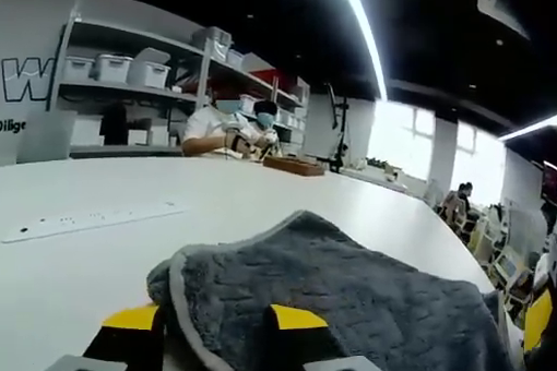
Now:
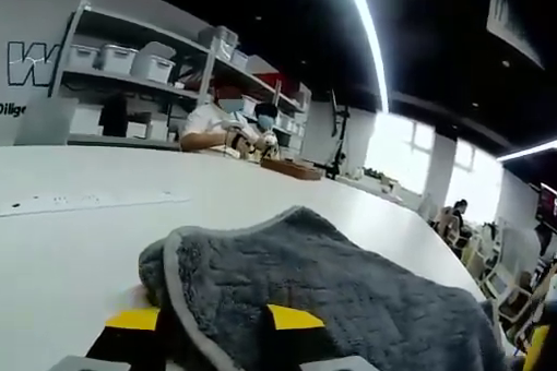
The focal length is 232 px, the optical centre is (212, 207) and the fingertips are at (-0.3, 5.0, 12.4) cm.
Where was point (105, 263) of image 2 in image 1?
[111, 280]
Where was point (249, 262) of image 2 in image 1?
[253, 274]
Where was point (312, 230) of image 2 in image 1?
[316, 234]
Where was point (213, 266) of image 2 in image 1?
[217, 281]
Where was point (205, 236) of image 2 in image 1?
[209, 252]
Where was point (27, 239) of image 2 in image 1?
[37, 262]
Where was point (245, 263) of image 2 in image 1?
[248, 276]
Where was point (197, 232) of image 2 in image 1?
[201, 251]
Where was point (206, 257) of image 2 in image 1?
[210, 275]
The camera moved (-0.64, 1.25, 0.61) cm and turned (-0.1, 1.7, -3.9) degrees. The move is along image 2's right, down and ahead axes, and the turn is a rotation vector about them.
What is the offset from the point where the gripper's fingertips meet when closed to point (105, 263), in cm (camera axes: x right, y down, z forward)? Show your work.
In image 1: (111, 280)
Lens distortion: too large to triangulate
Depth by eye: about 15.7 cm
Right of the camera: about -8.1 cm
Down from the camera: about 4.2 cm
From the fingertips = (right, down, depth) - fingertips = (-8.1, 4.2, 15.7) - (-0.3, 5.0, 12.4) = (-7.8, -0.8, 3.3) cm
Between the fingers? no
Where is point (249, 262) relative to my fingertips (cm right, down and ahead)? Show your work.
In image 1: (253, 274)
Lens distortion: too large to triangulate
Depth by eye: about 15.8 cm
Right of the camera: about 2.6 cm
Down from the camera: about 3.9 cm
From the fingertips = (right, down, depth) - fingertips = (2.6, 3.9, 15.8) - (-0.3, 5.0, 12.4) = (2.9, -1.1, 3.4) cm
Between the fingers? no
